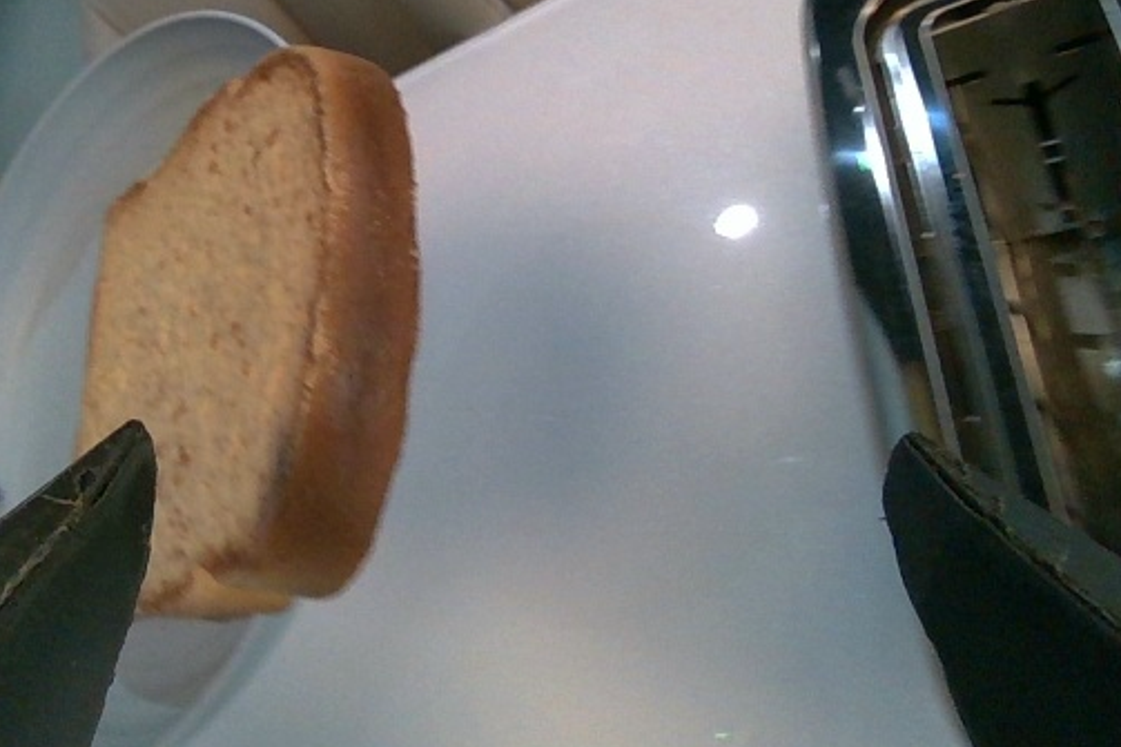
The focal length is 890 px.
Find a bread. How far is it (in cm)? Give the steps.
Pixel: (257, 319)
Opposite edges: (217, 616), (291, 48)
Apparent span = sqrt((291 - 217)**2 + (616 - 48)**2) = 573 px
True span ~ 10.9 cm
Depth = focal length * true span / apparent span = 890 * 10.9 / 573 = 16.9 cm
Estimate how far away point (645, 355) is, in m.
0.469
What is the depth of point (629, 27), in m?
0.574
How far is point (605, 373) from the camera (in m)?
0.480
